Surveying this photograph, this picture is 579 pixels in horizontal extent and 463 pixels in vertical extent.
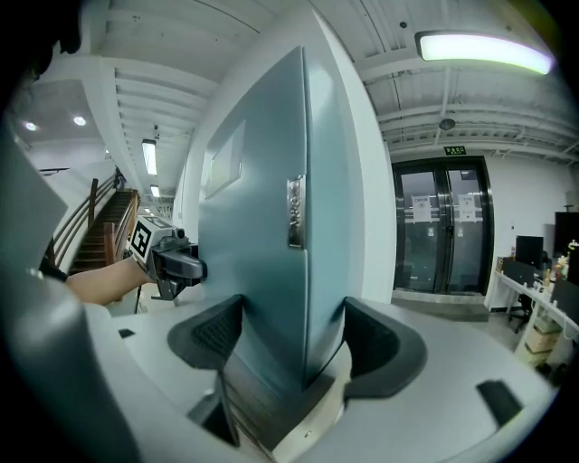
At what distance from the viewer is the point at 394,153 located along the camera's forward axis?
1883 millimetres

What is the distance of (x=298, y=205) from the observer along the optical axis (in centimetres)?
7.6

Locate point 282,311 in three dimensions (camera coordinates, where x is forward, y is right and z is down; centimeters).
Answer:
(8.6, -0.6, 5.6)

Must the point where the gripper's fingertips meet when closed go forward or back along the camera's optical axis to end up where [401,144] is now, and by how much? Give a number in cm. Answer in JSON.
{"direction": "forward", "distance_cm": 163.4}

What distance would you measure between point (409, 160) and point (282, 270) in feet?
10.337

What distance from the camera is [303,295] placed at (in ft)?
0.246

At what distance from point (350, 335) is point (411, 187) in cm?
300.2

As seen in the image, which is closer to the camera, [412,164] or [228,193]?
[228,193]

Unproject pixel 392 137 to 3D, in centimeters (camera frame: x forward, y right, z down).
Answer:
(164.0, 160.8, -150.4)

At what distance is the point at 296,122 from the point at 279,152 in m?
0.024

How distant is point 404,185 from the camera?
6.776 feet

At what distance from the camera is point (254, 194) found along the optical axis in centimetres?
10.1

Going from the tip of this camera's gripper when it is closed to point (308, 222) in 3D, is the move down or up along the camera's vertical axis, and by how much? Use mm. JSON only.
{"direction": "up", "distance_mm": 57}

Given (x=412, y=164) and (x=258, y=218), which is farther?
(x=412, y=164)

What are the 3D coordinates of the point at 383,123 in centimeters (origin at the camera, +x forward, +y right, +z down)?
(134.1, 121.9, -143.5)

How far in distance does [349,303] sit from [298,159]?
108 mm

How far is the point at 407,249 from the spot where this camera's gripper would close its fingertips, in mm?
2924

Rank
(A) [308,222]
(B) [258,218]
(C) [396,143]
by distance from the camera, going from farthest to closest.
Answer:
1. (C) [396,143]
2. (B) [258,218]
3. (A) [308,222]

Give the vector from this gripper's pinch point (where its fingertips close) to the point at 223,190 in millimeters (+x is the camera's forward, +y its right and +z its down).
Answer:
(23, -64, -95)

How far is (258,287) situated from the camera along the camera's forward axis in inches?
3.94

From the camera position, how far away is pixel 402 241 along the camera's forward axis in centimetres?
214.7

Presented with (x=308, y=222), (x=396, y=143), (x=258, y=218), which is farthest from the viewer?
(x=396, y=143)

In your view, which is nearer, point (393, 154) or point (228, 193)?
point (228, 193)

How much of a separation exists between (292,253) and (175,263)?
0.215 metres

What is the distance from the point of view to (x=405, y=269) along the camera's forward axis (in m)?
2.075

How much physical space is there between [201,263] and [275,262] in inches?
6.20

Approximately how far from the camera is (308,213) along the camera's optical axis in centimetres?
7.3
